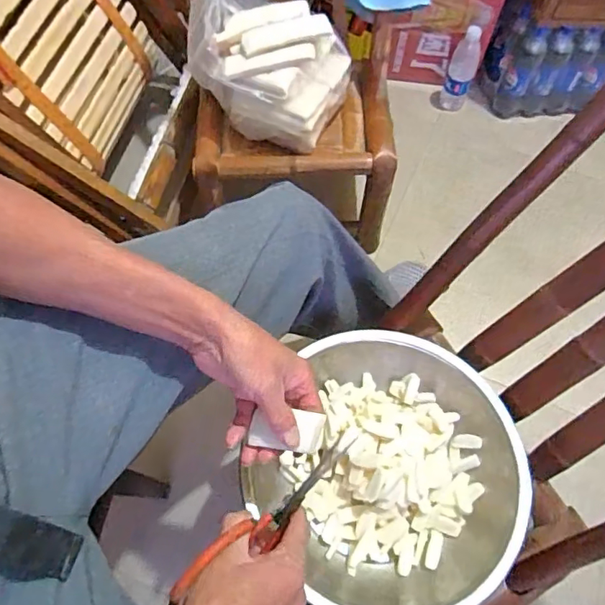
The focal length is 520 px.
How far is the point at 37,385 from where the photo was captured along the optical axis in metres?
0.450

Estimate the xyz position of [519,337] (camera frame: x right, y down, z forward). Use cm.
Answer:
(27.6, 4.4, 65.7)

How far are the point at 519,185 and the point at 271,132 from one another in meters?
0.493

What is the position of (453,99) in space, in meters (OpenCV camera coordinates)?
(0.379, -0.508, 1.316)

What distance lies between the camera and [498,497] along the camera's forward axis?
25.25 inches

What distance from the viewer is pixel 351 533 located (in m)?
0.627

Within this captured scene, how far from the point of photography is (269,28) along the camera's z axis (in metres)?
0.861

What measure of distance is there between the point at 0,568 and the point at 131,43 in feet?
3.404

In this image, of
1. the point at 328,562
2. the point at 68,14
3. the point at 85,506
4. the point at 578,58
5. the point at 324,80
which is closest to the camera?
the point at 85,506

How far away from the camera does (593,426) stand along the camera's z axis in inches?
23.44

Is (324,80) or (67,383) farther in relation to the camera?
(324,80)

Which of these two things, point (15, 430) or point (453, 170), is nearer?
point (15, 430)

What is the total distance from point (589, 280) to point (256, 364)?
39.3 centimetres

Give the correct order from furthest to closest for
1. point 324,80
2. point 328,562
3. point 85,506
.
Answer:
1. point 324,80
2. point 328,562
3. point 85,506

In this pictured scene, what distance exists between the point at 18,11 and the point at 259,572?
98.0cm

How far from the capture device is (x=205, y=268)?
53.9cm

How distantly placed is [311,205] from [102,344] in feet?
0.881

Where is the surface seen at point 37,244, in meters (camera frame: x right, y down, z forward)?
(-0.209, -0.045, 0.419)

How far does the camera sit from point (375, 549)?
24.53 inches

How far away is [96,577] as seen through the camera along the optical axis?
441 mm

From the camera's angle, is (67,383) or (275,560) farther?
(67,383)

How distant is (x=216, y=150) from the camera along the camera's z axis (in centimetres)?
93.6

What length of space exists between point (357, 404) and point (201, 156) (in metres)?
0.520
